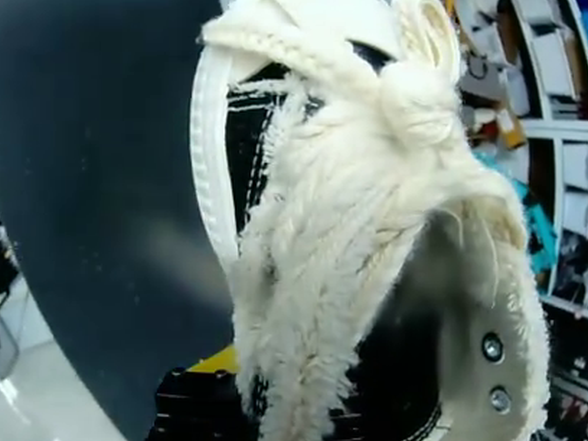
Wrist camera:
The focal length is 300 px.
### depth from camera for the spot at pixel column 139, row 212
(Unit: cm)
It's 34 cm away.

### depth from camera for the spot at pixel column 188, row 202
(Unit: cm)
It's 37 cm away.

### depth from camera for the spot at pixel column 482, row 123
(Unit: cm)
It's 149 cm away.

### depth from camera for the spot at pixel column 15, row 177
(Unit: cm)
It's 25 cm away.

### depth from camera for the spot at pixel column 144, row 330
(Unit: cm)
It's 35 cm away.

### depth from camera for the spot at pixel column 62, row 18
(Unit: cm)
It's 25 cm away.

